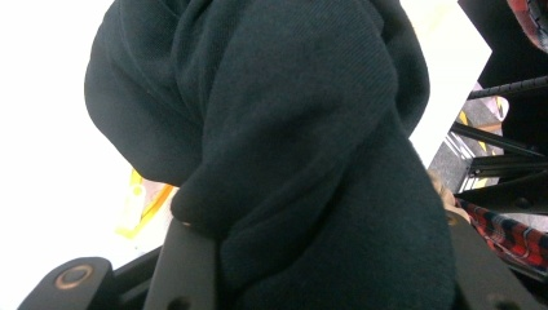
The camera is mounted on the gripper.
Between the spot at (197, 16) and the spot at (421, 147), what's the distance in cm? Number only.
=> 32.2
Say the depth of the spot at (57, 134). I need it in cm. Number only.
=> 18.6
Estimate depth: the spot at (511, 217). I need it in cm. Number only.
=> 48.9
